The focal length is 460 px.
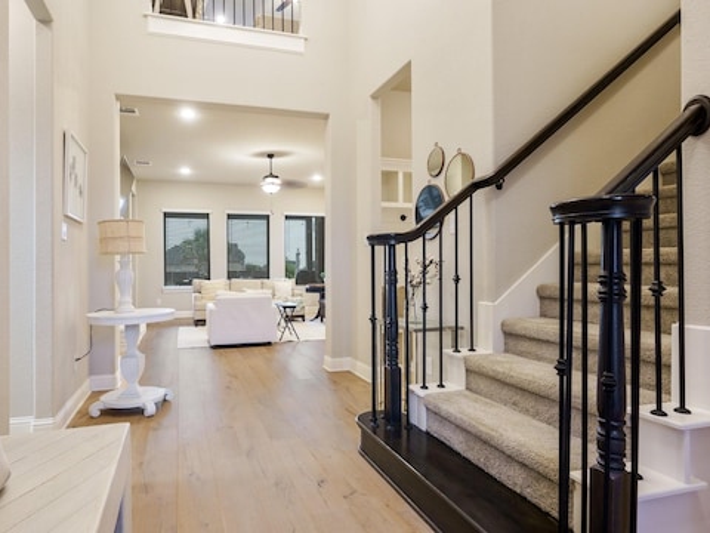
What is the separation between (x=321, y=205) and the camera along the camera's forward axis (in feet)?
35.0

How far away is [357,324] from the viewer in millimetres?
4523

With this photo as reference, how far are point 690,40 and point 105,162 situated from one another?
3.96 m

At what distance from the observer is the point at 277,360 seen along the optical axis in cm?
511

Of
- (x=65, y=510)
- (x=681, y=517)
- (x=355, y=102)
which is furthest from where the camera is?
(x=355, y=102)

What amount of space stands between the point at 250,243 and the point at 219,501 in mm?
8586

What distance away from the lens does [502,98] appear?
8.76ft

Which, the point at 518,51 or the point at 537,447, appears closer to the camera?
the point at 537,447

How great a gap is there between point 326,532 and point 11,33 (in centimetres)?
328

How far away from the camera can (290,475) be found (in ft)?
7.41

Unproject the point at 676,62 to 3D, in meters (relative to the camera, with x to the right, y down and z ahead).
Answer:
(1.89, -1.20, 2.88)

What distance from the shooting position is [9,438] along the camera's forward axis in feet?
4.46

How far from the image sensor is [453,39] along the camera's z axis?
9.87 feet

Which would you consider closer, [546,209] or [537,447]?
[537,447]

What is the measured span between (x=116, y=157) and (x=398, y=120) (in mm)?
3063

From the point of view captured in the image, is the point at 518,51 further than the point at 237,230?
No

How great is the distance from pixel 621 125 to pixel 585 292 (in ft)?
6.73

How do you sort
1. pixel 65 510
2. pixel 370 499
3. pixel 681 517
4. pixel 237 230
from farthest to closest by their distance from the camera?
pixel 237 230, pixel 370 499, pixel 681 517, pixel 65 510

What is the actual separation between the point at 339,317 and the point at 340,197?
1.19 m

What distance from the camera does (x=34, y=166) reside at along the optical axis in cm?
262

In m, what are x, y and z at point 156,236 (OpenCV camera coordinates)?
(-4.20, -0.64, 9.37)

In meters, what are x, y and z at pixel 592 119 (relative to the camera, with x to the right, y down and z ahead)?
(1.41, -0.88, 2.87)

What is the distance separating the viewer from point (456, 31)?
9.76ft
